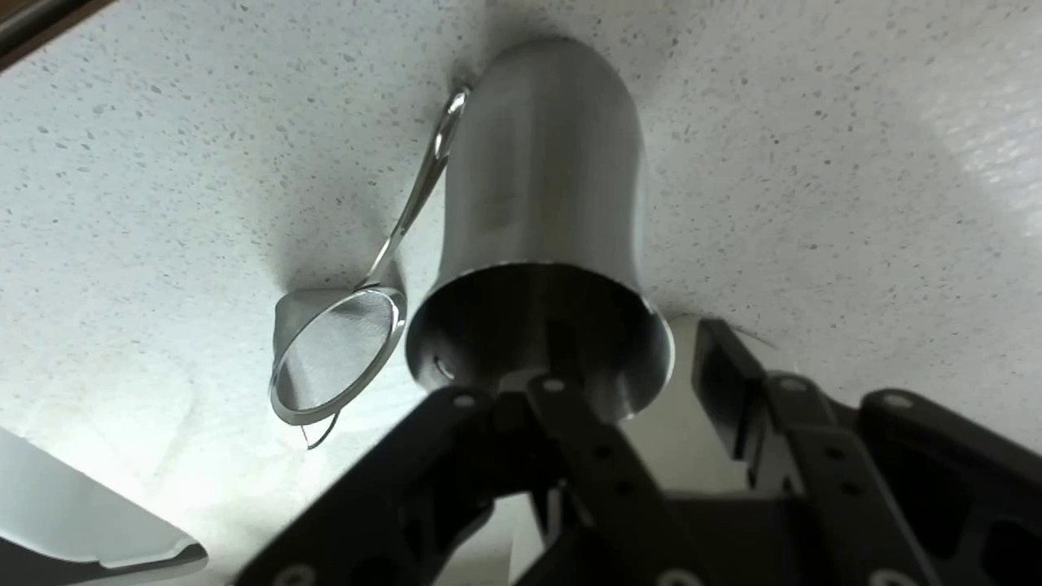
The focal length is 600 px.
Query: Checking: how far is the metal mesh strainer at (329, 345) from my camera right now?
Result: 40.2 cm
